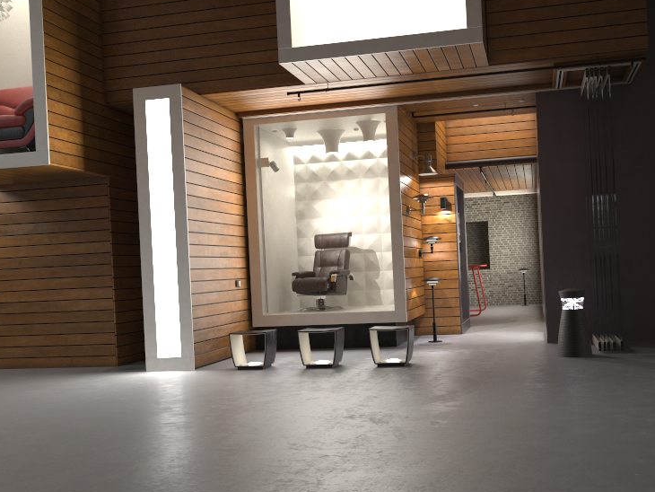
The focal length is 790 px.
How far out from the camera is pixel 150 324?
8726 millimetres

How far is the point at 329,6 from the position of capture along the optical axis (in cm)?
950

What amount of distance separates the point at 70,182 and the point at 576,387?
250 inches

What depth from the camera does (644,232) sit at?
30.2 feet

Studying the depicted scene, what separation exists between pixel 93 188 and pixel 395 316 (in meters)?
3.91

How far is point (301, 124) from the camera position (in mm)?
10415

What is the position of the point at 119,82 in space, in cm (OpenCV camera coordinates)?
(-241, -190, 941)

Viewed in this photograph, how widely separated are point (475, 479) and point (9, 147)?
681cm

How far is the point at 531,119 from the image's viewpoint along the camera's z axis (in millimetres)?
12462

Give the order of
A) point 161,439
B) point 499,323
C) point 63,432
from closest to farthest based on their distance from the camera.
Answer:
point 161,439 → point 63,432 → point 499,323

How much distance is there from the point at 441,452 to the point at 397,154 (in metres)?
6.09

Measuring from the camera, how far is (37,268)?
31.7ft

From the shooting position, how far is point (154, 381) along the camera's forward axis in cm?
784

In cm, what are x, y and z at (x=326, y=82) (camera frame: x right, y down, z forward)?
(-1, -180, 880)

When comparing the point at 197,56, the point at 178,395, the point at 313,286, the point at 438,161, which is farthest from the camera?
the point at 438,161

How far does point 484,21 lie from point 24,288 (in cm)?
613

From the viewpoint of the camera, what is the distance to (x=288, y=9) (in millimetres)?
7916

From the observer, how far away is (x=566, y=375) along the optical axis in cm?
671

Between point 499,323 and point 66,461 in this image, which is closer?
point 66,461

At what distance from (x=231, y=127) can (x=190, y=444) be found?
19.5 feet

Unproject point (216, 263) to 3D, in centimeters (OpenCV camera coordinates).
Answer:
(-129, 21, 935)

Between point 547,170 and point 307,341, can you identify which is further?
point 547,170

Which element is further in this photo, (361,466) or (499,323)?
(499,323)
